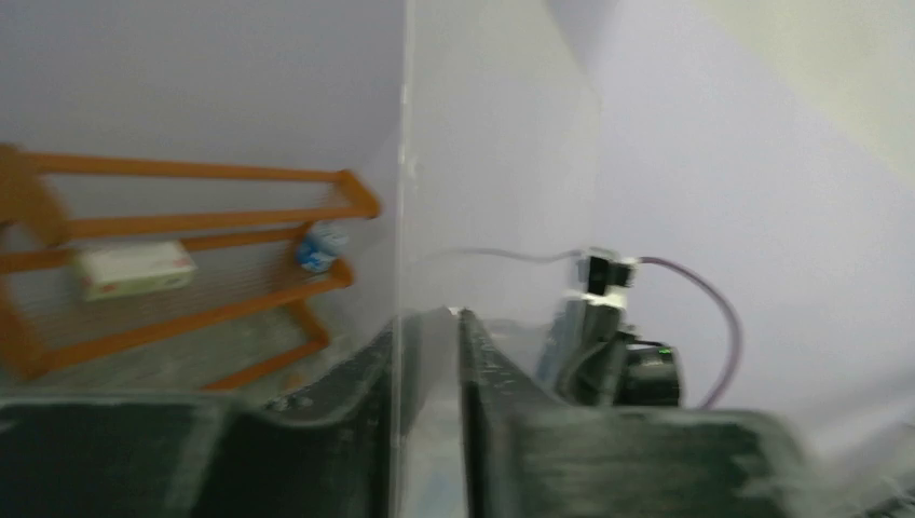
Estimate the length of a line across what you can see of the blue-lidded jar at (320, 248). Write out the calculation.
Actual size ≈ 6.1 cm
Edge pixels: (305, 237), (335, 258)
Apparent size = √((335 - 305)² + (258 - 237)²) = 37 px
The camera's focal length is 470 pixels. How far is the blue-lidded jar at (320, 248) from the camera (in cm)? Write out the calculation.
Depth = focal length × actual size / apparent size = 470 × 6.1 / 37 = 77.5 cm
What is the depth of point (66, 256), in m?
0.506
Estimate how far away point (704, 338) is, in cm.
79.3
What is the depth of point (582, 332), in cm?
40.2
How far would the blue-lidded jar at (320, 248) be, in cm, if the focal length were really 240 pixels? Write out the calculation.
Depth = focal length × actual size / apparent size = 240 × 6.1 / 37 = 39.6 cm
